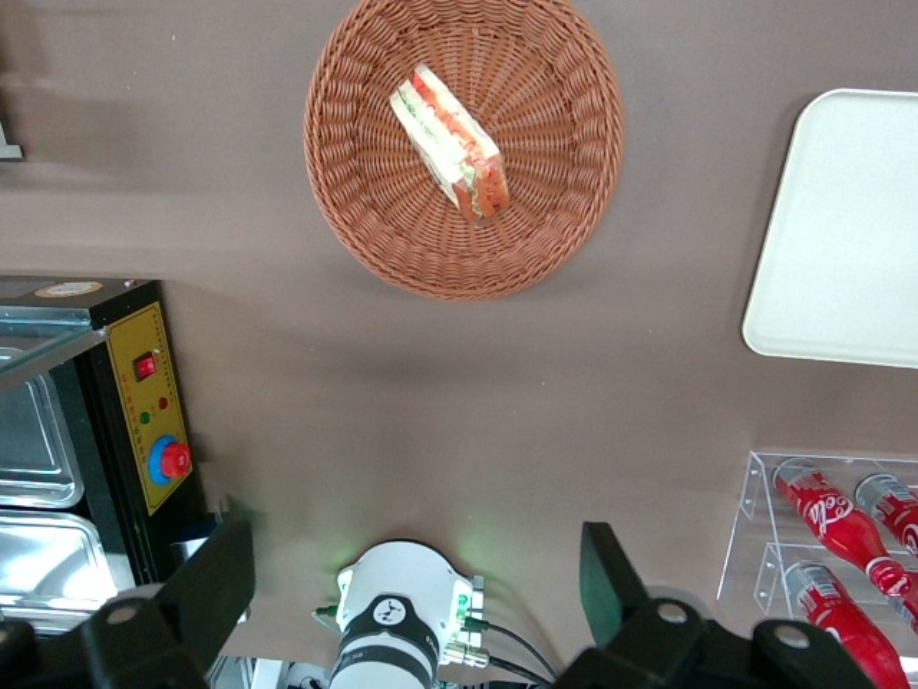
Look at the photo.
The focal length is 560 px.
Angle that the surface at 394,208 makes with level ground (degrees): 3°
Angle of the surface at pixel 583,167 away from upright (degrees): 34°
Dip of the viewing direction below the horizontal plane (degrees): 68°
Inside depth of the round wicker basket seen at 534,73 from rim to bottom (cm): 4.4 cm
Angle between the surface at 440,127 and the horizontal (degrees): 45°
